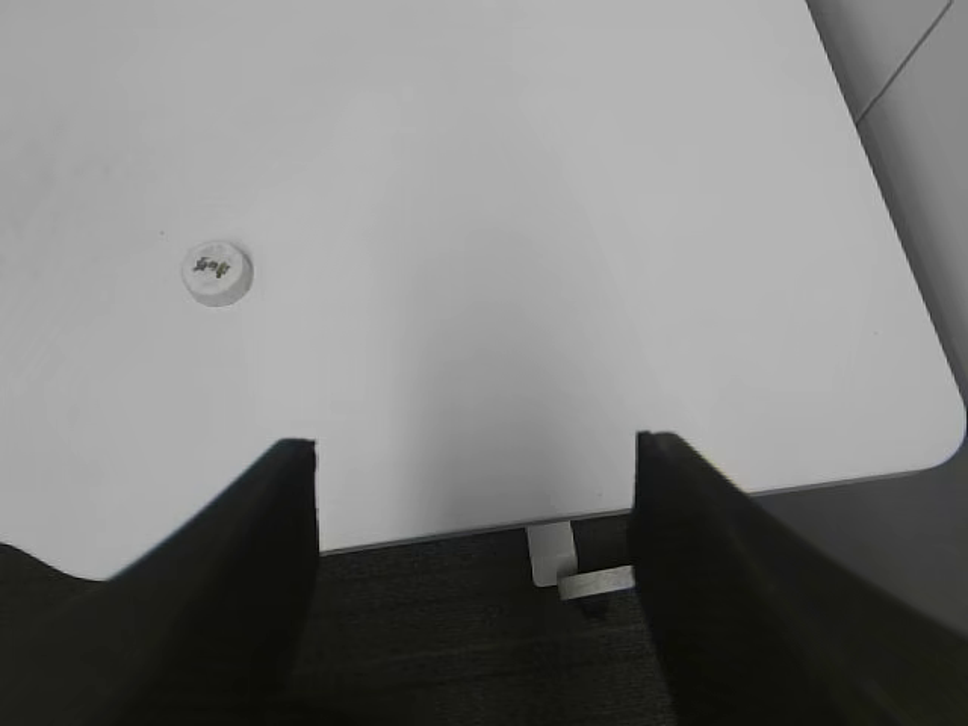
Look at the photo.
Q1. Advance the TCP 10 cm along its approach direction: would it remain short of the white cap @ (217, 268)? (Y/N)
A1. Y

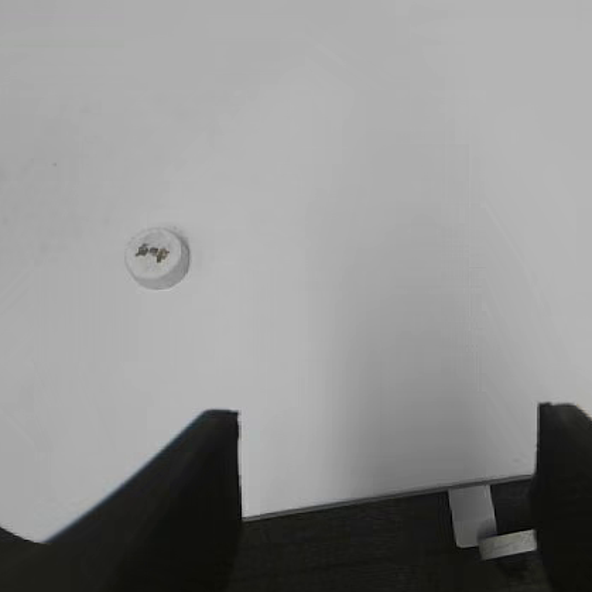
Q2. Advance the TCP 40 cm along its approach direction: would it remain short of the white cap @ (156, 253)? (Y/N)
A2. N

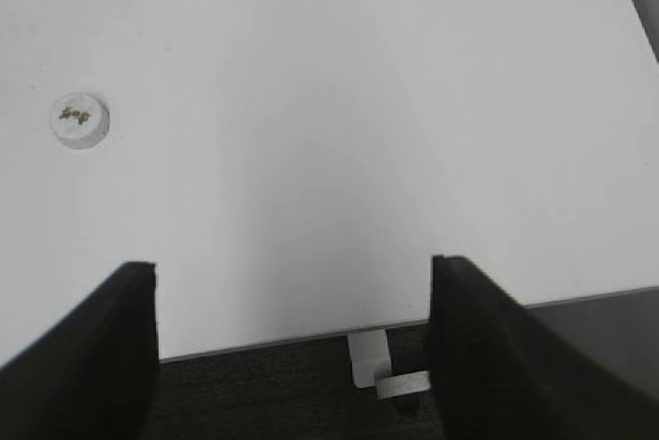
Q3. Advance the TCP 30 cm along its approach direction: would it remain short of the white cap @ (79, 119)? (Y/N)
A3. N

